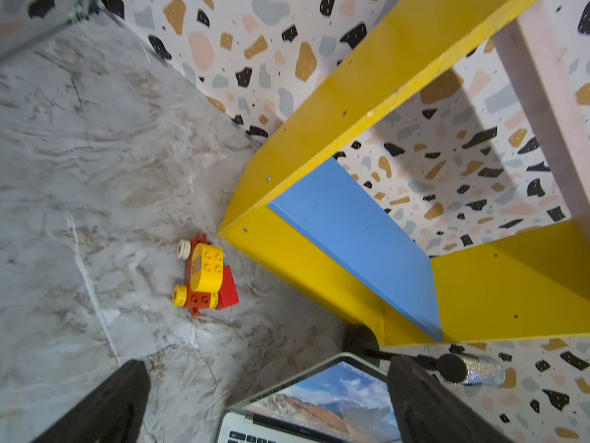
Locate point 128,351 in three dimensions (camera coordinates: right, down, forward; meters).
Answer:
(-0.202, 0.148, 0.277)

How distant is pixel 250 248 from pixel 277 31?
1.178 feet

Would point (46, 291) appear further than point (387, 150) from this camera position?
No

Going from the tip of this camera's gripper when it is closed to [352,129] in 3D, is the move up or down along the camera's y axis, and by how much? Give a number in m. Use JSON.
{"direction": "up", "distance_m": 0.133}

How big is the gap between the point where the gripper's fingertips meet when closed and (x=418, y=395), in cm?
5.0

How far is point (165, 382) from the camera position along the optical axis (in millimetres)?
292

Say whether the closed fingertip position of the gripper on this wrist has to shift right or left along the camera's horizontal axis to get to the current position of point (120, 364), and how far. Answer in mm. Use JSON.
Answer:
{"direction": "left", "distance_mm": 196}

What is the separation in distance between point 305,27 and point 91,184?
407 mm

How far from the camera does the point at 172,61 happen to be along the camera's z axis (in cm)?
49.2

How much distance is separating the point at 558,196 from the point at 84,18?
0.984 m

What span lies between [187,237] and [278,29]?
0.368m

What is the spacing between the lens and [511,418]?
2.160ft

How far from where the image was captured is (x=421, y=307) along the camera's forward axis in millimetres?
533

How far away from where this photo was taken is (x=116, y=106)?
0.375 meters

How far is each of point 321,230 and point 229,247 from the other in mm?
166

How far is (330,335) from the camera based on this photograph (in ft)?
1.751

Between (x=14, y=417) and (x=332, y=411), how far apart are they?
0.347 metres

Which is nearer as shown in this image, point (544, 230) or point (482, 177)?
point (544, 230)

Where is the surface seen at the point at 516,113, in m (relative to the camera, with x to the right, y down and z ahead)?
(0.386, -0.176, 0.492)

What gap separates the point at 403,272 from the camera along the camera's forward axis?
1.755 feet

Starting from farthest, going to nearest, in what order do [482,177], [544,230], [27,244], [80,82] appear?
[482,177], [544,230], [80,82], [27,244]

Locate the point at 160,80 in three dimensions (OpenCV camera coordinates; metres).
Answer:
(-0.256, -0.250, 0.455)

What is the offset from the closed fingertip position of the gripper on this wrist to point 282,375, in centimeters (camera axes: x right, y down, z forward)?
(-1.3, 19.4, 32.4)

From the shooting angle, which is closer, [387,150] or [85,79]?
[85,79]

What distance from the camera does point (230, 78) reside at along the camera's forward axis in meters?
0.506

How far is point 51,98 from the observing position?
315mm

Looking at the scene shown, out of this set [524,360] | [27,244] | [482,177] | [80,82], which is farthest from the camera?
[524,360]
